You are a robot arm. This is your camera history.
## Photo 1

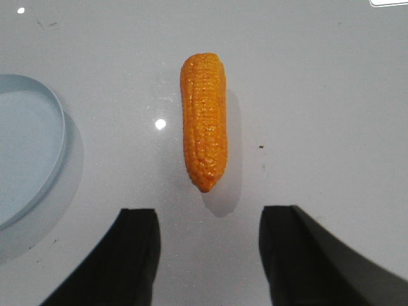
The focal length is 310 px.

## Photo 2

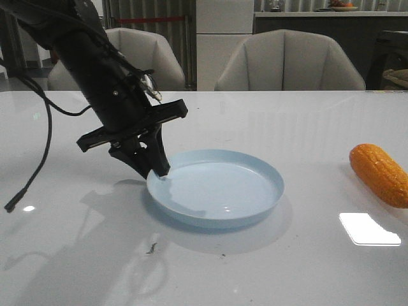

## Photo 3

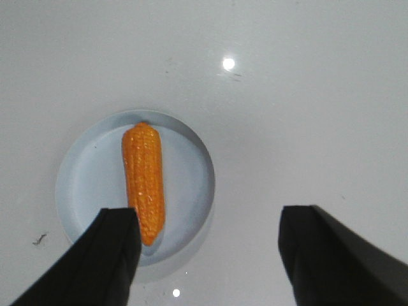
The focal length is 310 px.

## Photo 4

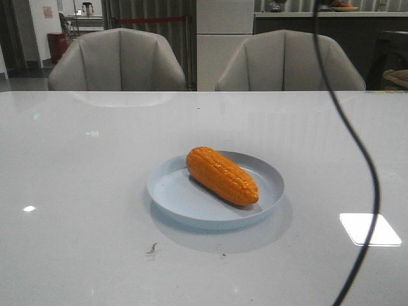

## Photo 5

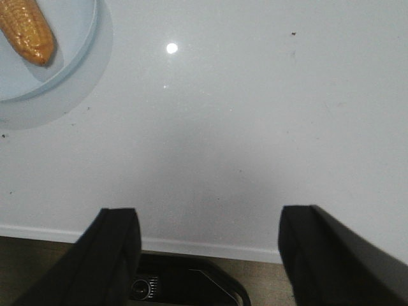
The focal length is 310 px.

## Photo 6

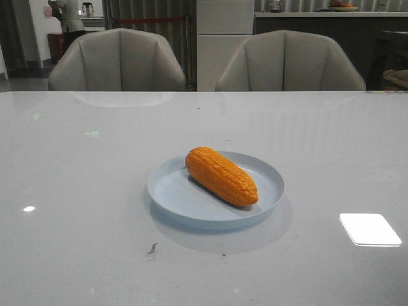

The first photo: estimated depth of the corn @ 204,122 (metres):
0.27
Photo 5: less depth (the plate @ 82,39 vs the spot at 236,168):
spot at 236,168
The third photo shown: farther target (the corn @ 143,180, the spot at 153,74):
spot at 153,74
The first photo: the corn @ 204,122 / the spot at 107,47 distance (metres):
0.19
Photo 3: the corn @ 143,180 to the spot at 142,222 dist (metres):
0.04
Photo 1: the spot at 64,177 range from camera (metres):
0.31
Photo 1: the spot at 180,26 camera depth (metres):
0.38
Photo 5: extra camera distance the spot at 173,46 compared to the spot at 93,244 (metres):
0.22
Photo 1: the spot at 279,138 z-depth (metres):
0.30
